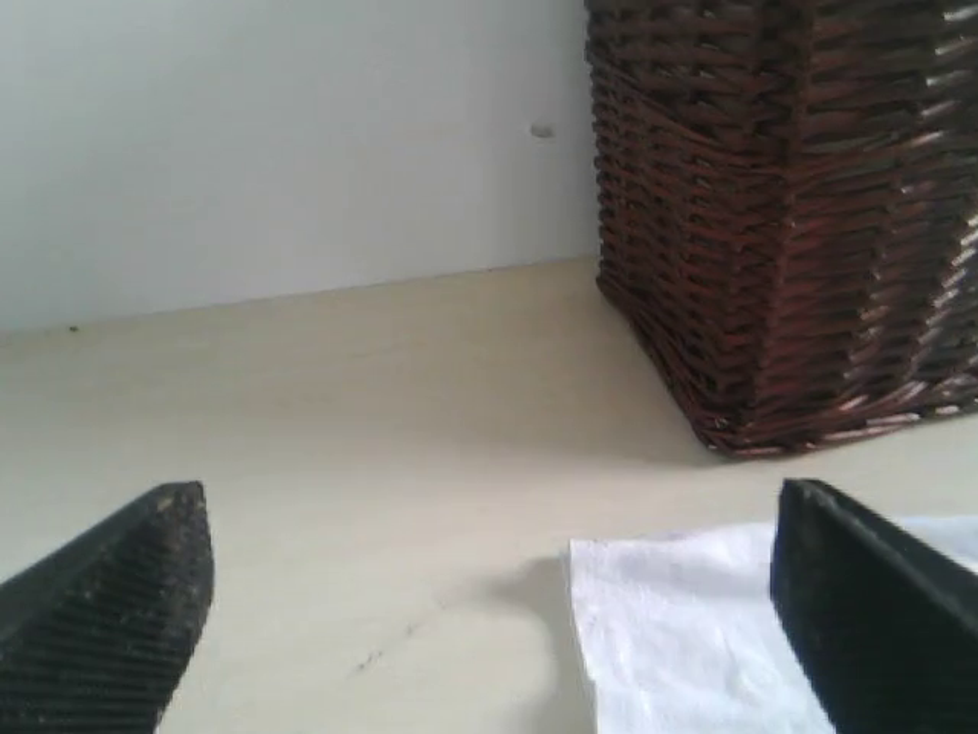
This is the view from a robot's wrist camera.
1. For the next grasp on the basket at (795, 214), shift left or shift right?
My answer: right.
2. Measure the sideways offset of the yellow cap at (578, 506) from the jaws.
This image doesn't seem to have a yellow cap in it.
